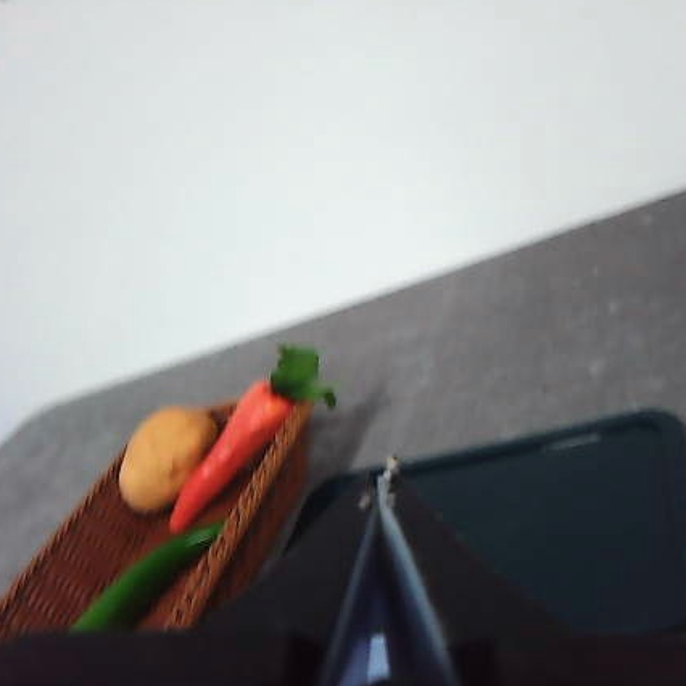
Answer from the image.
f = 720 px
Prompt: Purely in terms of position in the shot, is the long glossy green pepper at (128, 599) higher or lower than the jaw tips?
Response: Lower

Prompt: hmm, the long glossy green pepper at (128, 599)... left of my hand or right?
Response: Left

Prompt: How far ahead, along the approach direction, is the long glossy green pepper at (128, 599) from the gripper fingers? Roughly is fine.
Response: Approximately 28 centimeters

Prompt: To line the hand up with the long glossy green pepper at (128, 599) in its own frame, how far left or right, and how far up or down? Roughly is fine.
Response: Left 17 centimeters, down 25 centimeters

